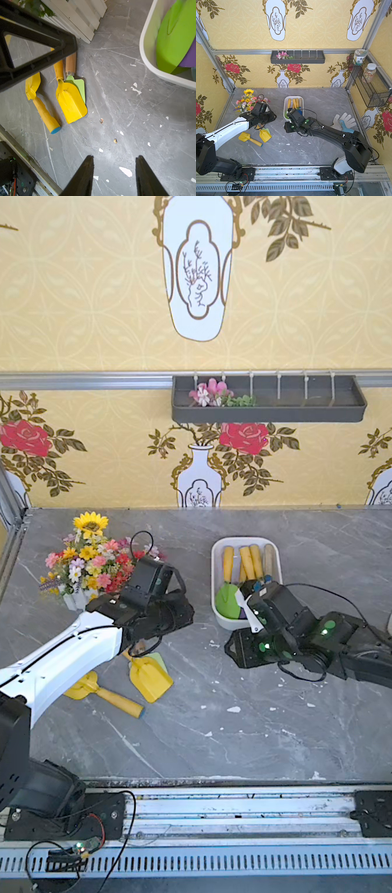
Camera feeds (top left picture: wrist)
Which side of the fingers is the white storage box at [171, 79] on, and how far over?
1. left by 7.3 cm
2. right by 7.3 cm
2. right by 7.3 cm
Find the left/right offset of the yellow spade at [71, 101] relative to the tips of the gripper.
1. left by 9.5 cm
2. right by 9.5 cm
1. left by 9.5 cm
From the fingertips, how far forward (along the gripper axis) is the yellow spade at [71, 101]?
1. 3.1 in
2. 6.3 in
2. 6.3 in
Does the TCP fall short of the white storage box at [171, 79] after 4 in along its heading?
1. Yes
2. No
2. No
